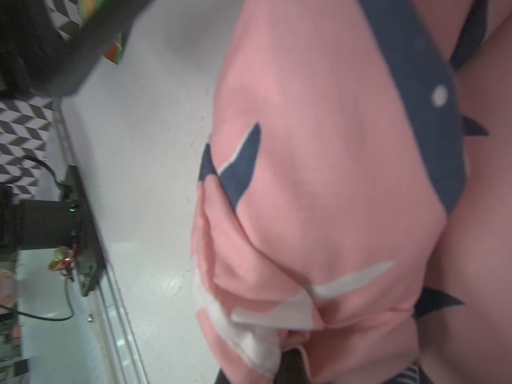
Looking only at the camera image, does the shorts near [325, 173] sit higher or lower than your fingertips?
higher
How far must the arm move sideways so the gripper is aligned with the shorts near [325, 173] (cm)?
right: 1.8 cm
